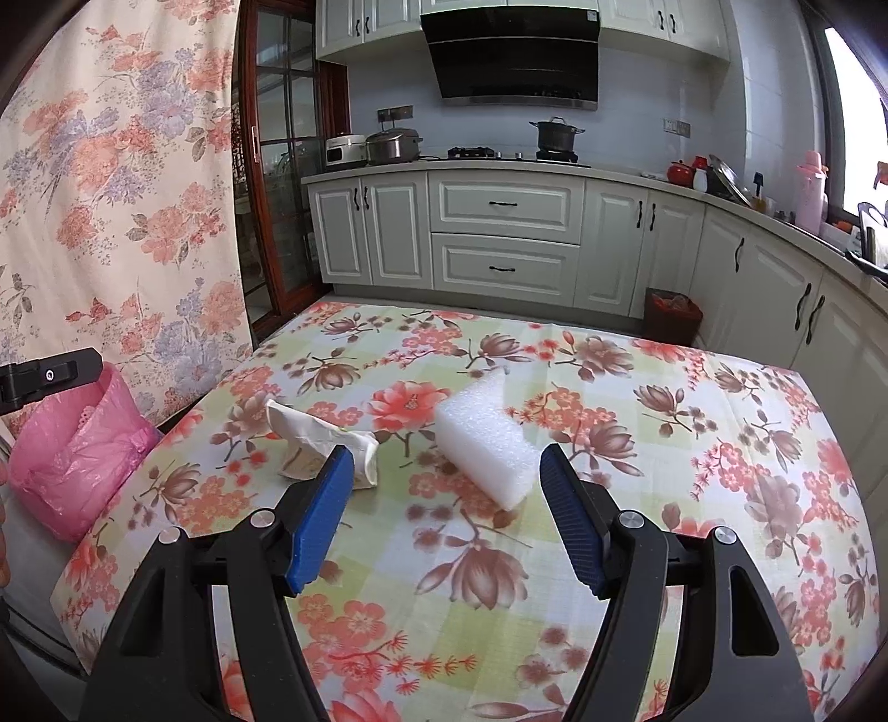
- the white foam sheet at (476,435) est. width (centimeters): 5.3
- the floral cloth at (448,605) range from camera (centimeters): 17.1
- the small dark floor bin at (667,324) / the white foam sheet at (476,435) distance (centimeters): 139.0
